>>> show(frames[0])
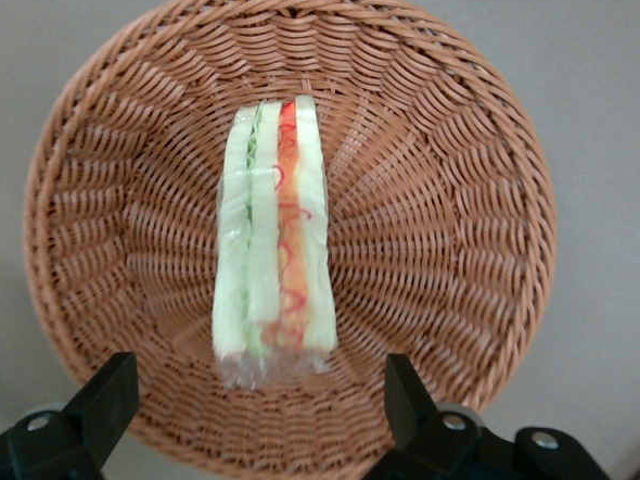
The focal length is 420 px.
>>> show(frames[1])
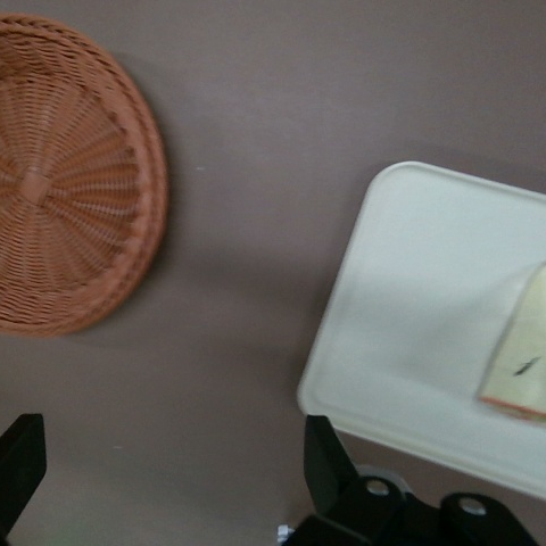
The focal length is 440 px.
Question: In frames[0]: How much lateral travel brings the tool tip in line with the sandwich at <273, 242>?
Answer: 0.1 in right

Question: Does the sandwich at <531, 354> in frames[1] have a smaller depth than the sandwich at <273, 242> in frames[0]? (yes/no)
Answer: No

